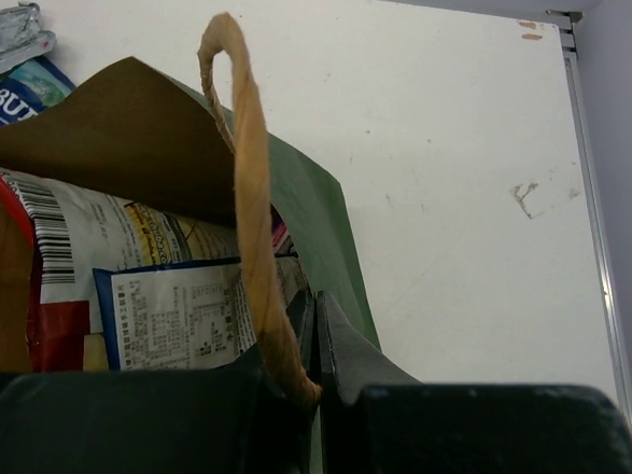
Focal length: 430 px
The estimated depth of the blue packet at <15, 93> from the camera is 15.6 inches.
In terms of distance to the camera, between the white-red-yellow chip bag at <85, 244> and the tan handle at <249, 190> the larger belongs to the white-red-yellow chip bag.
The spot at pixel <360, 16> lies at roughly 21.1 inches from the camera.
From the lens, the spot at pixel <142, 173> is about 9.0 inches away.
The distance between the camera and the spot at pixel <333, 332> comes out to 4.0 inches.
Relative to the camera, the spot at pixel <469, 176> sits at a depth of 20.1 inches.
Between the white-red-yellow chip bag at <85, 244> and the blue packet at <15, 93>, the distance is 11.6 inches.
The direct distance between the spot at pixel <294, 42> and the tan handle at <249, 190> works out to 19.8 inches.
